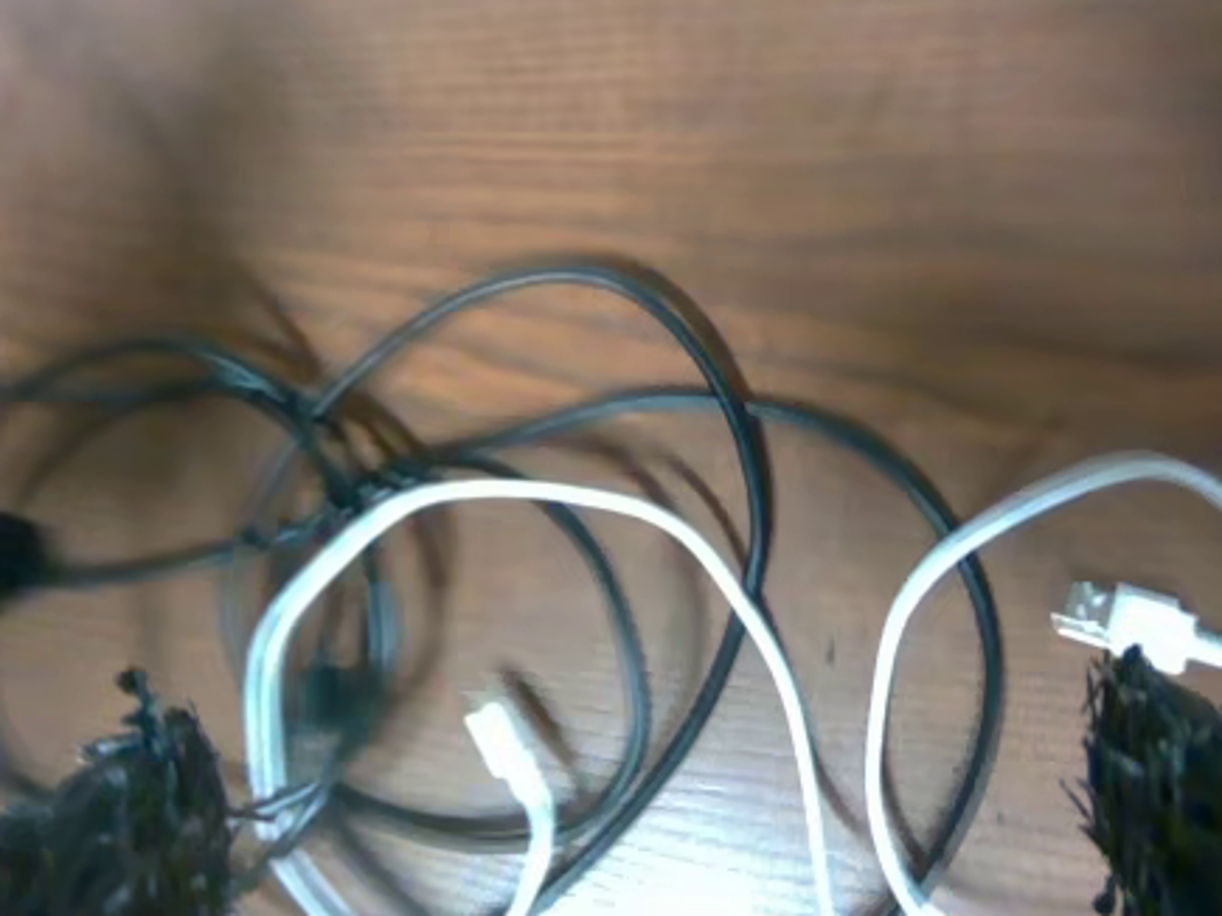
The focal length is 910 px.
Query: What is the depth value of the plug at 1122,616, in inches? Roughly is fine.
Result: About 8 in
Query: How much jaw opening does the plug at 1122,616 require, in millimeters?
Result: About 16 mm
